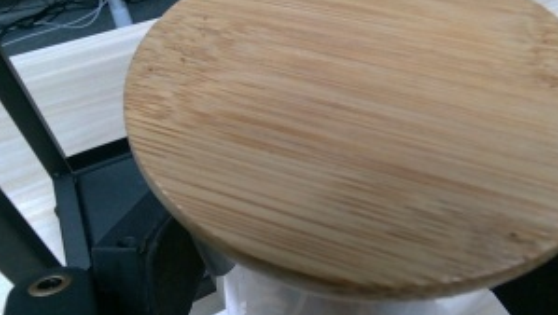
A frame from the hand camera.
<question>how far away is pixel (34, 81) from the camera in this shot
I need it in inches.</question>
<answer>12.8 in</answer>
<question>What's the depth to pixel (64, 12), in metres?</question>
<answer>1.901 m</answer>
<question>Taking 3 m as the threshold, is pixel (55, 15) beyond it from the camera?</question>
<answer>Nope</answer>
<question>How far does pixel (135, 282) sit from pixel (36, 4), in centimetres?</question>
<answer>225.5 cm</answer>
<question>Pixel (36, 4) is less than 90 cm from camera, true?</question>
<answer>Nope</answer>
